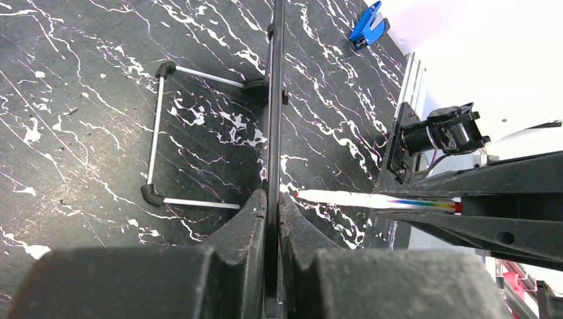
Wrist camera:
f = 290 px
Fingertips: closer than 13 centimeters to the marker?
=> Yes.
